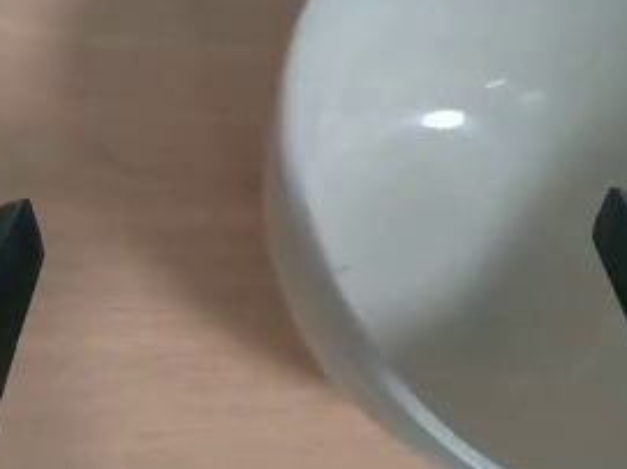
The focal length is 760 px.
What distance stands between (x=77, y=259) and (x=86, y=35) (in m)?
0.059

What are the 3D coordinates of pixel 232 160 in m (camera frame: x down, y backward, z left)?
(-0.019, -0.190, 0.020)

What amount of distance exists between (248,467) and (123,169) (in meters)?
0.074

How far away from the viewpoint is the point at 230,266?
0.178m

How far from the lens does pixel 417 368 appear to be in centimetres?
19.0

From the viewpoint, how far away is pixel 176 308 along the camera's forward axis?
16.9 cm

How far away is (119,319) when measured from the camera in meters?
0.162

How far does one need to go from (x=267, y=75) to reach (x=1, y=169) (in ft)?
0.245

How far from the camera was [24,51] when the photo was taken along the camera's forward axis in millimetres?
178

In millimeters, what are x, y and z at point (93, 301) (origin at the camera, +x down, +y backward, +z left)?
(15, -162, 48)

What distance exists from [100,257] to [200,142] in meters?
0.040

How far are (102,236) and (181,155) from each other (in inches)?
1.16

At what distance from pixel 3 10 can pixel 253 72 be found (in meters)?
0.064

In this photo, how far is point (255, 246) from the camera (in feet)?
0.601

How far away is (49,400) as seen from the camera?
15.1cm

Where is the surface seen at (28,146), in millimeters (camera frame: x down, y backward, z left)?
(-20, -169, 65)

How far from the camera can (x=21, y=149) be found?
0.552 feet

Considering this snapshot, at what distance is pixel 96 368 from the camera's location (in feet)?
0.514
